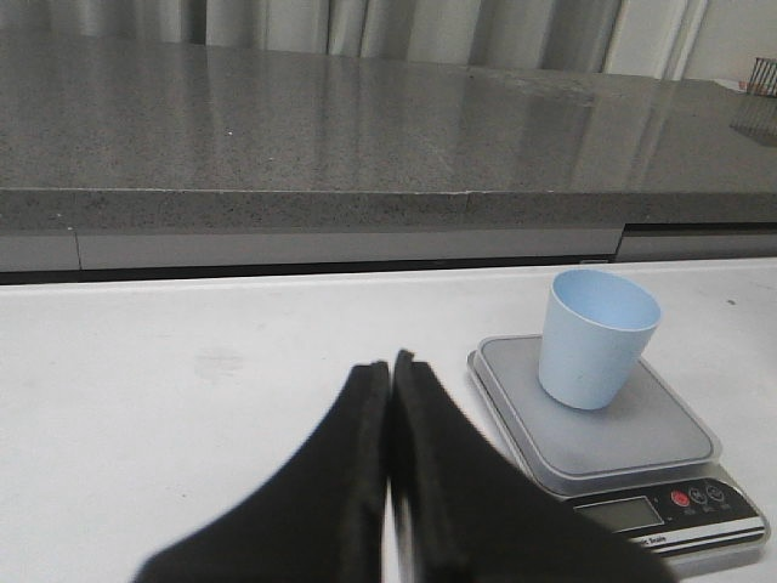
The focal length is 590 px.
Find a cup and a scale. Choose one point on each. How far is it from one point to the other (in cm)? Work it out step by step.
Cup: pixel (627, 312), depth ≈ 43.9 cm
Scale: pixel (633, 462), depth ≈ 40.1 cm
Difference across the image ≈ 9.7 cm
Depth difference = 43.9 − 40.1 = 3.8 cm
Distance = √(difference across the image² + depth difference²) = √(9.7² + 3.8²) = 10.4 cm
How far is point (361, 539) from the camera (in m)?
0.07
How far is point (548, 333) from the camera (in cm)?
43.2
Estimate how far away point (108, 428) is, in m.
0.42
